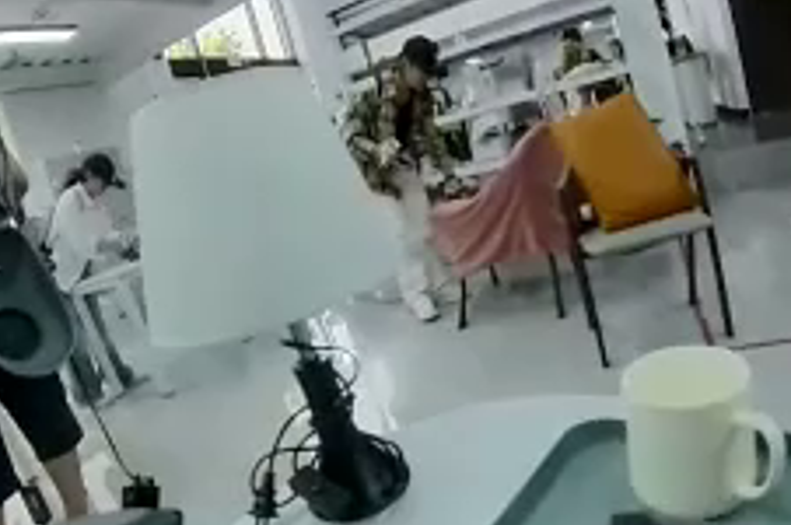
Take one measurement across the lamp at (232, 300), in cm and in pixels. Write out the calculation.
Real size ~ 16.1 cm
Edge pixels: (147, 310), (373, 285)
Size in the image = sqrt((373 - 147)**2 + (310 - 285)**2) = 227 px
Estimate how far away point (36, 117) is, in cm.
428.4
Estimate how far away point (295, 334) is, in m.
0.43
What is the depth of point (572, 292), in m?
2.50
